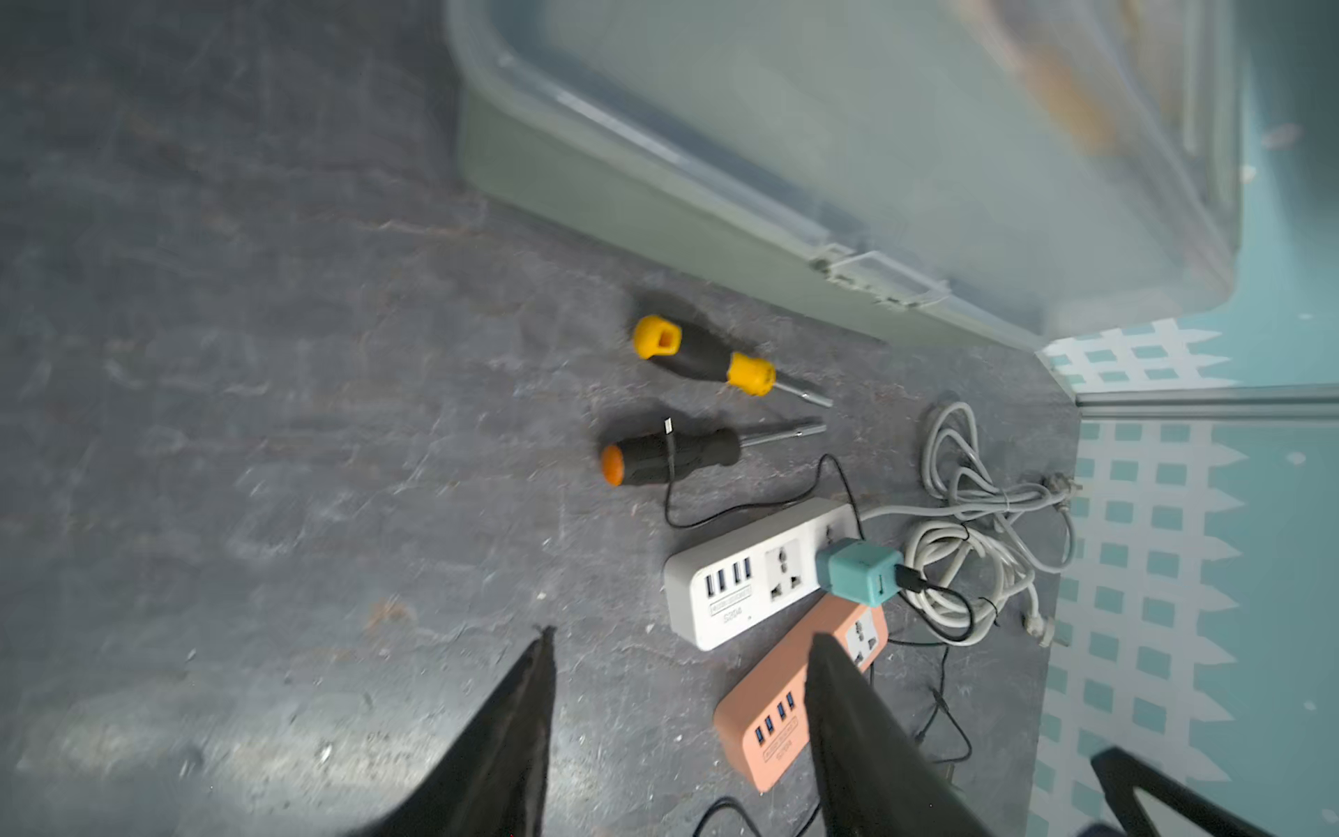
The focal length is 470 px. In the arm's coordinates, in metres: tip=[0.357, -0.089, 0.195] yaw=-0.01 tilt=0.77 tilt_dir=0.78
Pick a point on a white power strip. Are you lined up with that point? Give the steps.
White power strip: pixel (746, 573)
Where the gripper would land if it went straight down: (480, 525)
Offset right in the picture ≈ 0.156 m
Offset up in the picture ≈ -0.041 m
Picture right, in the arm's axes = (cos(yaw), sin(yaw)) = (cos(-0.01), sin(-0.01)) = (1.000, -0.010)
Picture up, in the arm's axes = (-sin(yaw), cos(yaw)) = (0.010, 1.000)
Move = offset right × picture right + offset up × picture up = 0.156 × (1.000, -0.010) + (-0.041) × (0.010, 1.000) = (0.156, -0.043) m
Target = tip + move = (0.357, -0.089) + (0.156, -0.043) = (0.513, -0.132) m
Length of the move = √(0.156² + (-0.043)²) = 0.162 m
Lined up (within 0.02 m)? 0.162 ≥ 0.02, so no
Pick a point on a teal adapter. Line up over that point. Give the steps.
Teal adapter: pixel (858, 565)
Where the gripper would land if it went straight down: (480, 525)
Offset right in the picture ≈ 0.223 m
Offset up in the picture ≈ -0.040 m
Picture right, in the arm's axes = (cos(yaw), sin(yaw)) = (cos(-0.01), sin(-0.01)) = (1.000, -0.010)
Picture up, in the arm's axes = (-sin(yaw), cos(yaw)) = (0.010, 1.000)
Move = offset right × picture right + offset up × picture up = 0.223 × (1.000, -0.010) + (-0.040) × (0.010, 1.000) = (0.223, -0.042) m
Target = tip + move = (0.357, -0.089) + (0.223, -0.042) = (0.580, -0.131) m
Length of the move = √(0.223² + (-0.042)²) = 0.227 m
Lined up before the move (within 0.02 m)? 0.227 ≥ 0.02, so no
